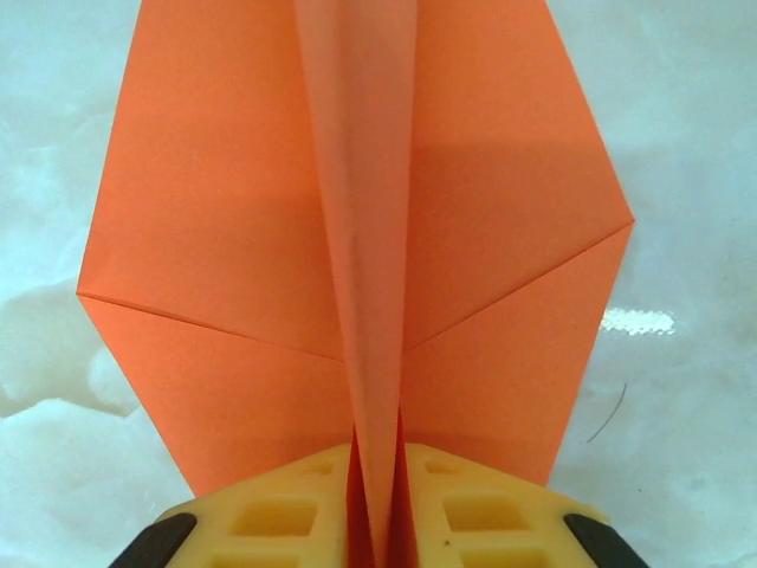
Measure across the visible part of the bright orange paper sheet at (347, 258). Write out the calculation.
Real size ≈ 10.1 cm
Opposite edges: (97, 204), (601, 314)
Size in pixels = √((601 - 97)² + (314 - 204)²) = 516 px
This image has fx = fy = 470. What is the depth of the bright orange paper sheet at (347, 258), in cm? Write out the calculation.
Distance from the camera = focal length × real size / size in pixels = 470 × 10.1 / 516 = 9.2 cm
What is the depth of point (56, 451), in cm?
9.6
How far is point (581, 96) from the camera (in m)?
0.088
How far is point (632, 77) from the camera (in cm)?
9.1
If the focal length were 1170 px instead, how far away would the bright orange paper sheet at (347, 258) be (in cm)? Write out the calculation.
Distance from the camera = focal length × real size / size in pixels = 1170 × 10.1 / 516 = 22.9 cm
